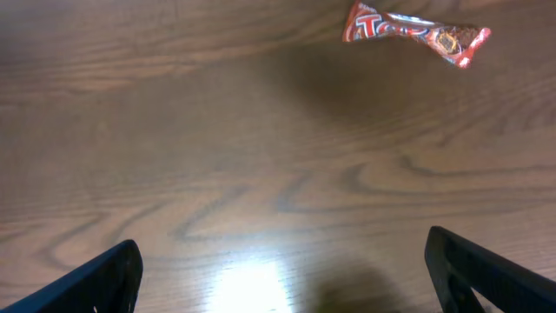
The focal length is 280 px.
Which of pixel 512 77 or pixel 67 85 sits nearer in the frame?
pixel 512 77

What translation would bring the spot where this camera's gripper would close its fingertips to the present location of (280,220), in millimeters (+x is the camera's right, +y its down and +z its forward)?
(6, 49, 271)

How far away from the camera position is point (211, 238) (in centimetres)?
36.9

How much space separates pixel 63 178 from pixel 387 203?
17.49 inches

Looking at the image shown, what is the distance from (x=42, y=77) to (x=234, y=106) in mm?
299

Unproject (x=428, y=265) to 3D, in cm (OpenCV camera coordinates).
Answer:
(4.7, 3.4, 8.6)

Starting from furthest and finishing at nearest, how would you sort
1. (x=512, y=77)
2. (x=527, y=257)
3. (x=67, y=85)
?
(x=67, y=85), (x=512, y=77), (x=527, y=257)

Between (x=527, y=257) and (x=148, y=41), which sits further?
(x=148, y=41)

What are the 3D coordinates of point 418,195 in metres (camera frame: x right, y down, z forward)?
(0.182, 0.051, 0.358)

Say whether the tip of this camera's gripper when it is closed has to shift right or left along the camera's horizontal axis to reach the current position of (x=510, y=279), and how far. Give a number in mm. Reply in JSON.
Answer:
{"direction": "right", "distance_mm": 52}

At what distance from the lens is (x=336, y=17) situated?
399mm

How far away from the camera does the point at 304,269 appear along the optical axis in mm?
355

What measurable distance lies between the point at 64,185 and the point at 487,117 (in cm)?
58.2

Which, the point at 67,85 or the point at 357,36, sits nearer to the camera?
the point at 357,36

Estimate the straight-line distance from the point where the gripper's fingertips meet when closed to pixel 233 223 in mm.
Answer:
285

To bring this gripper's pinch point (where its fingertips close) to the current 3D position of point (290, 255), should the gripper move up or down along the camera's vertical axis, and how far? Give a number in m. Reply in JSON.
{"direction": "down", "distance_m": 0.092}

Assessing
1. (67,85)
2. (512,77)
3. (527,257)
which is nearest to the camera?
(527,257)

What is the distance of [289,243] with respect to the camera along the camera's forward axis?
0.361 metres

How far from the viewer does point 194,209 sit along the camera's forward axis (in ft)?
1.233

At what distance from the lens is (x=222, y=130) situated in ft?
1.272

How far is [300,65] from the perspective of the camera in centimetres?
39.3

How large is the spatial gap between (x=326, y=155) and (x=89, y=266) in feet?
1.069

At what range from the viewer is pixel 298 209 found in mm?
366

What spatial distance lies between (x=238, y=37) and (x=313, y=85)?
13.0cm

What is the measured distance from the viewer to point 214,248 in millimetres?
367

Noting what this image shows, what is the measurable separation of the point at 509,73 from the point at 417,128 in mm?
144

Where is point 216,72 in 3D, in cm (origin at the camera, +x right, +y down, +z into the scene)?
(-8.3, -11.7, 40.0)
